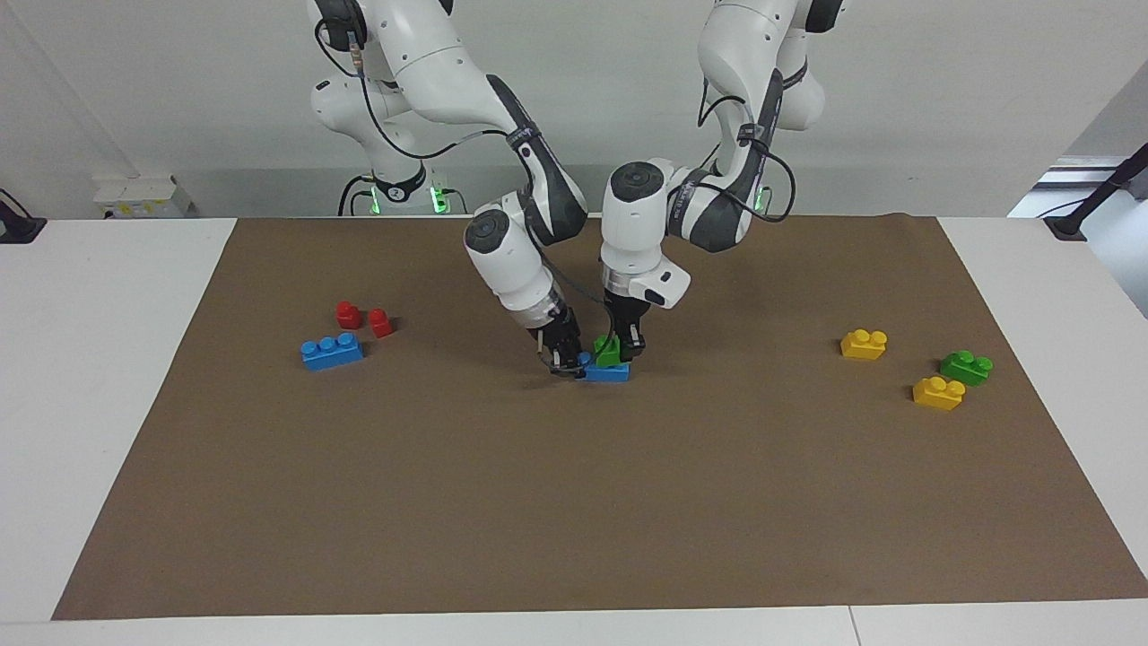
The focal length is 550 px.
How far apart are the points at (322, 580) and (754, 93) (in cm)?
91.6
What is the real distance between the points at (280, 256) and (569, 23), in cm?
98.4
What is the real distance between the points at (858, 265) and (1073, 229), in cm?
54.0
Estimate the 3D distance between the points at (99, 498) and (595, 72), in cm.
151.1
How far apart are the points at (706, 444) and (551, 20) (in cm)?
122.1
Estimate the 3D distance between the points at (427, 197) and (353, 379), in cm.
54.0
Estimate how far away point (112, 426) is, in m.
0.930
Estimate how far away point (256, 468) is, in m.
0.896
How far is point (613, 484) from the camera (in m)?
0.890
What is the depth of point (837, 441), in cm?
93.8
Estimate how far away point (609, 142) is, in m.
1.844
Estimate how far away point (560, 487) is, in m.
0.886
